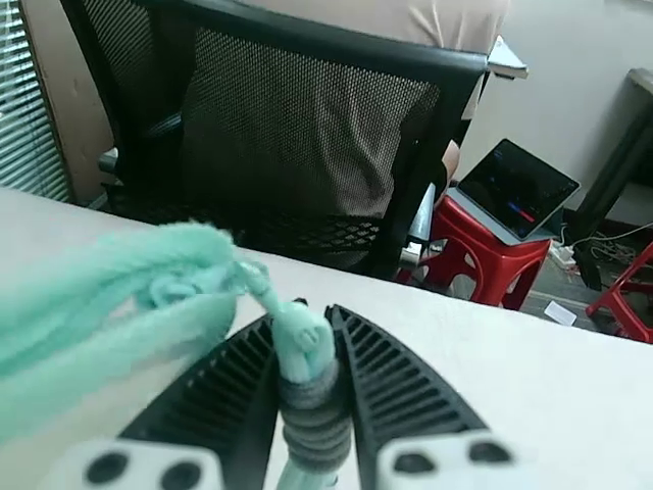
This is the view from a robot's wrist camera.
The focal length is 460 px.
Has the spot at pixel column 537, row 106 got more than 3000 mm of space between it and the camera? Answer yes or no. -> No.
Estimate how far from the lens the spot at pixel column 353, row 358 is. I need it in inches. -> That's 4.4 in.
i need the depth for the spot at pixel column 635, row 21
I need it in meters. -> Roughly 1.674 m.
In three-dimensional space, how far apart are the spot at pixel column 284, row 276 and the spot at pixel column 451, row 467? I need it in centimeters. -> They're about 35.1 cm apart.
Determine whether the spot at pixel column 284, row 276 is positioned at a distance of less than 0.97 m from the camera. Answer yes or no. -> Yes.
